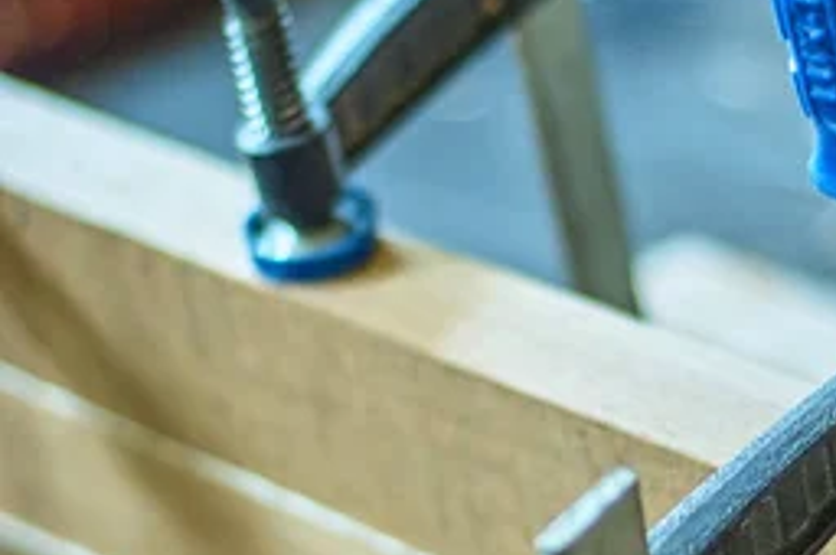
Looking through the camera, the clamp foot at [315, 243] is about 44.8 in away.
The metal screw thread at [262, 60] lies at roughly 43.8 in from the camera.
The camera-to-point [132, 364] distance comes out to 47.3 in.
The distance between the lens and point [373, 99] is 45.5 in.
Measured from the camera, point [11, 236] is 47.5 in away.
